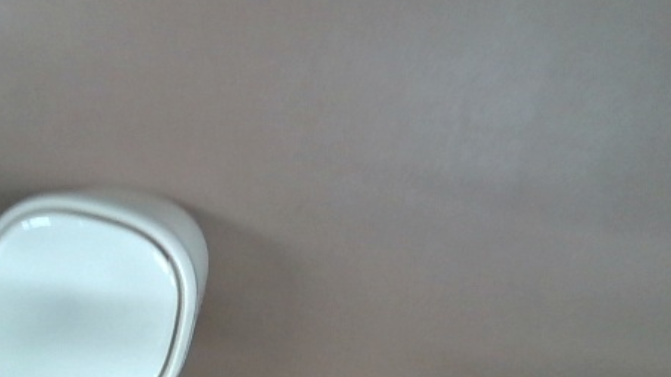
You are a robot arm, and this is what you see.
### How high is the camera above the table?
roughly 0.438 meters

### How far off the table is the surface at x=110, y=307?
roughly 0.127 meters

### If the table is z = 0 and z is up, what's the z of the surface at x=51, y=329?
roughly 0.126 meters

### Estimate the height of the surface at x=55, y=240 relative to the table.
roughly 0.129 meters

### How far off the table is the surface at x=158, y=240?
roughly 0.129 meters

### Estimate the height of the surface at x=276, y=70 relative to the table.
roughly 0.000 meters

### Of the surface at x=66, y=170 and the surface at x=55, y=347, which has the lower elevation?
the surface at x=66, y=170

